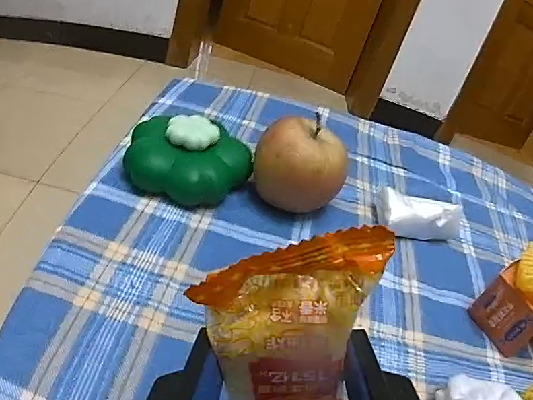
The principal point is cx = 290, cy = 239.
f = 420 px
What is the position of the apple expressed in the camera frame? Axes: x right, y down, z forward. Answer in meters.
(0.009, -0.046, 0.269)
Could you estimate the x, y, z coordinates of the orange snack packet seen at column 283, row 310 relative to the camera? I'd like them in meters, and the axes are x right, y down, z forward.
(-0.001, 0.018, 0.100)
